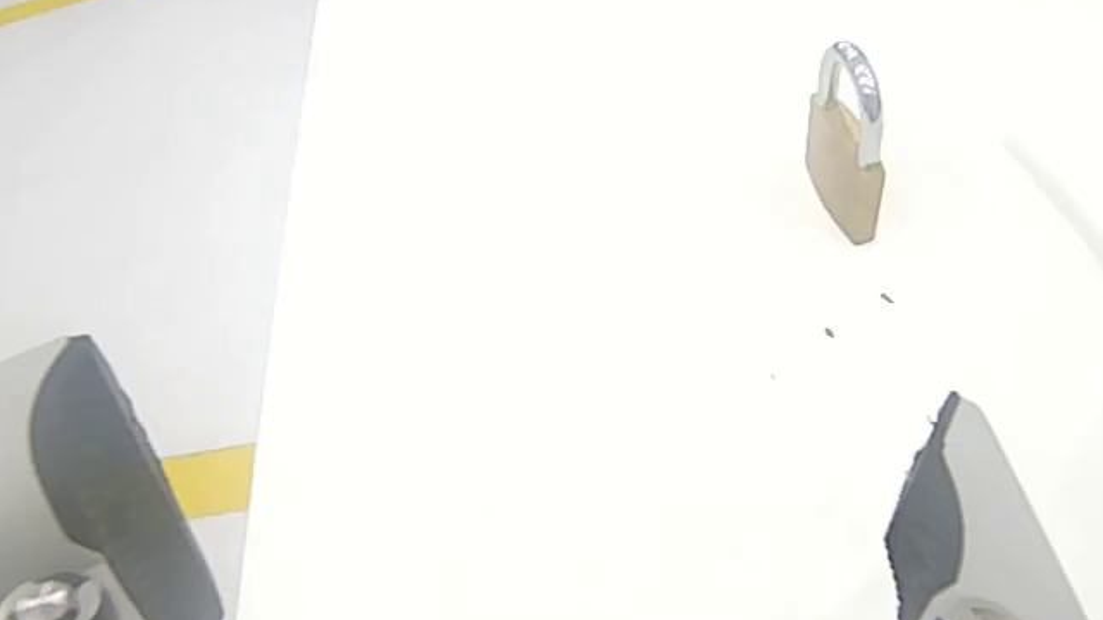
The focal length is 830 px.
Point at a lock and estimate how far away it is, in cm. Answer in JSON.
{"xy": [847, 150], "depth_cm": 26.4}
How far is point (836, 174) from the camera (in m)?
0.28
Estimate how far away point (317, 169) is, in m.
0.35
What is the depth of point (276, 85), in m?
1.61
